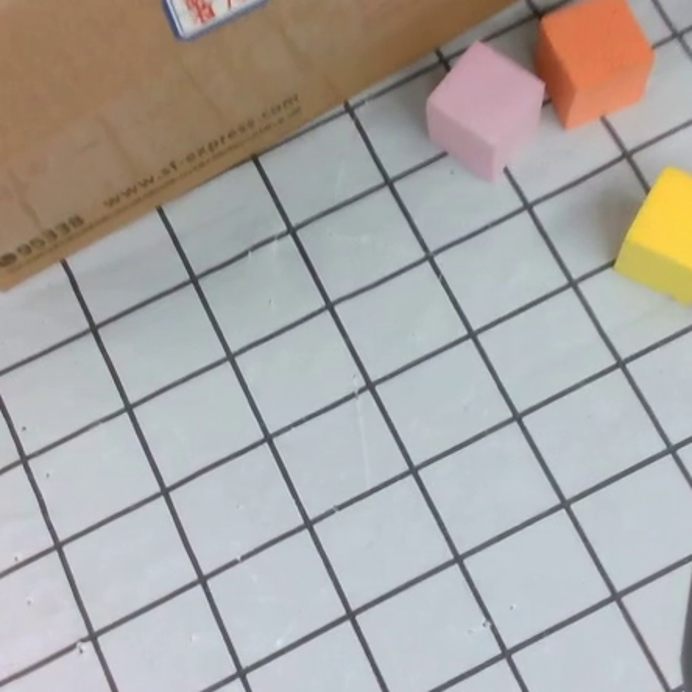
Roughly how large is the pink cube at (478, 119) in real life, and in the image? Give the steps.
Physical size: about 4.7 cm
Edge pixels: (451, 155), (519, 66)
Size in pixels = sqrt((519 - 451)^2 + (155 - 66)^2) = 112 px
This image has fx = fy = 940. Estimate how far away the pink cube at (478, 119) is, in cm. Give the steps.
Depth = focal length * physical size / size in pixels = 940 * 4.7 / 112 = 39.4 cm
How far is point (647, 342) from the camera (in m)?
0.395
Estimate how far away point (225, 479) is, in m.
0.396
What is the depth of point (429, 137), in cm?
42.7
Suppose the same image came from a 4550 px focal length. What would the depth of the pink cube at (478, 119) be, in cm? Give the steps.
Depth = focal length * physical size / size in pixels = 4550 * 4.7 / 112 = 190.9 cm
